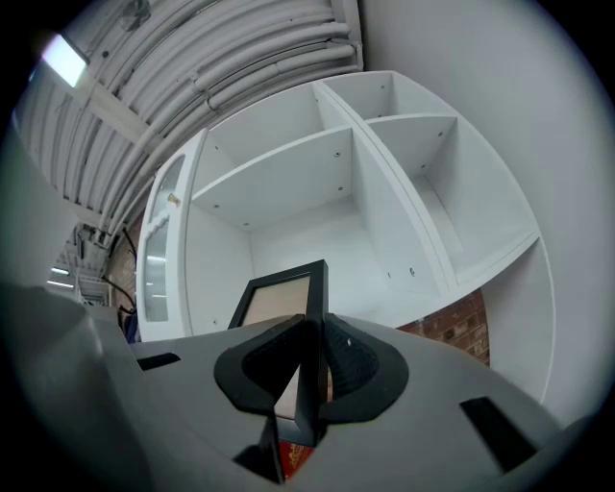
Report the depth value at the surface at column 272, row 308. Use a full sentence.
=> The scene depth at the surface at column 272, row 308 is 13.8 centimeters.
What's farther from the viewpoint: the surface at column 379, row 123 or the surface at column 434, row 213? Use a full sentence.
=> Given the surface at column 379, row 123 and the surface at column 434, row 213, the farther one from the lens is the surface at column 434, row 213.
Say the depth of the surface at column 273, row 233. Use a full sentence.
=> The camera's distance to the surface at column 273, row 233 comes out to 47.9 centimeters.
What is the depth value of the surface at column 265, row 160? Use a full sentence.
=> From the viewpoint of this photo, the surface at column 265, row 160 is 24.8 centimeters away.
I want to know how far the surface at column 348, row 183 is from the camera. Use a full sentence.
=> In this image, the depth of the surface at column 348, row 183 is roughly 37.3 centimeters.
